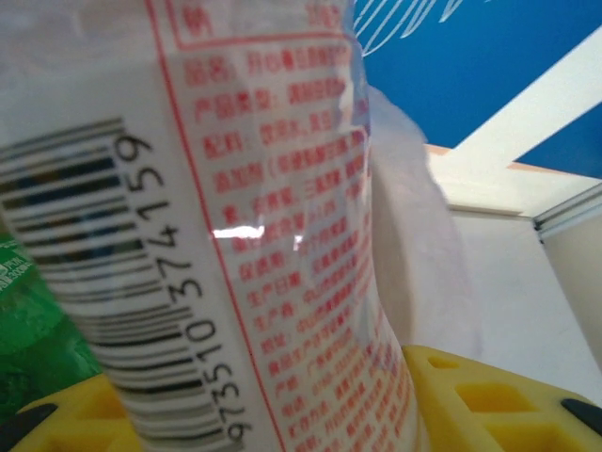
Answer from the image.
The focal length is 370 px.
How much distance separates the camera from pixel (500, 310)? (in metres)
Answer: The depth is 0.590 meters.
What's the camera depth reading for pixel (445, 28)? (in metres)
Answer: I'd say 0.330 meters.
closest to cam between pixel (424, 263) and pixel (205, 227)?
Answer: Pixel (205, 227), it seems.
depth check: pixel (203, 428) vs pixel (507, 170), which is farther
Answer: I'd go with pixel (507, 170).
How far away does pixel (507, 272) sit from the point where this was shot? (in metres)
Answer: About 0.640 meters from the camera.
